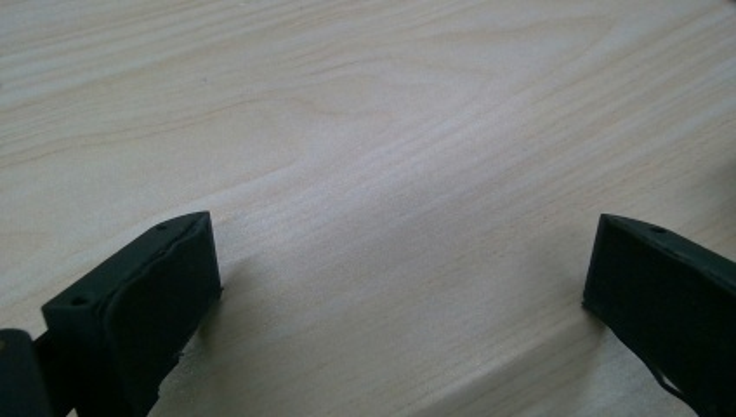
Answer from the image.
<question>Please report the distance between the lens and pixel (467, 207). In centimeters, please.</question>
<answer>Pixel (467, 207) sits about 11 centimeters away.</answer>
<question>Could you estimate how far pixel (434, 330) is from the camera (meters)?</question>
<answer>Somewhere near 0.09 meters.</answer>
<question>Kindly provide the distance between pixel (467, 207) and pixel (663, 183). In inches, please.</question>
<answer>Roughly 2 inches.</answer>
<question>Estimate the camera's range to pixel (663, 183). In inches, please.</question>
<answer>Maybe 4 inches.</answer>
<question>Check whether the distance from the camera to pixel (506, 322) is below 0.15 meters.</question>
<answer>yes</answer>
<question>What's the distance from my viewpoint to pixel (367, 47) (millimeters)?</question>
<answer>Estimated at 134 millimeters.</answer>
